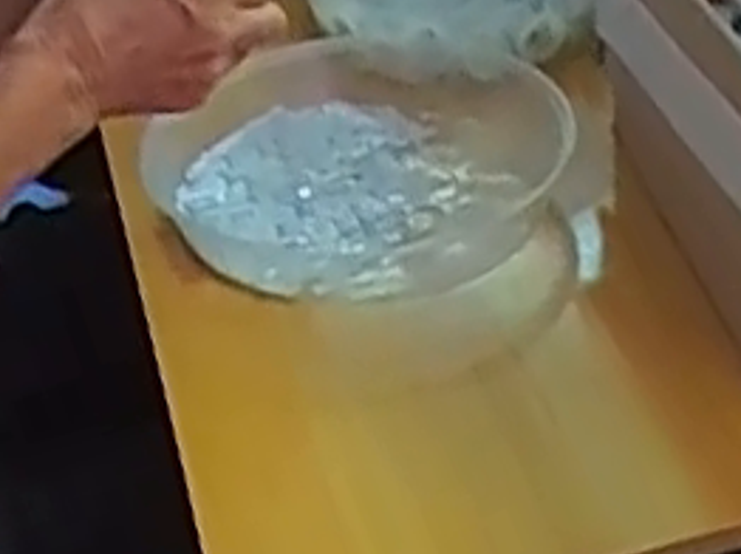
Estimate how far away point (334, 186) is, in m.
0.89
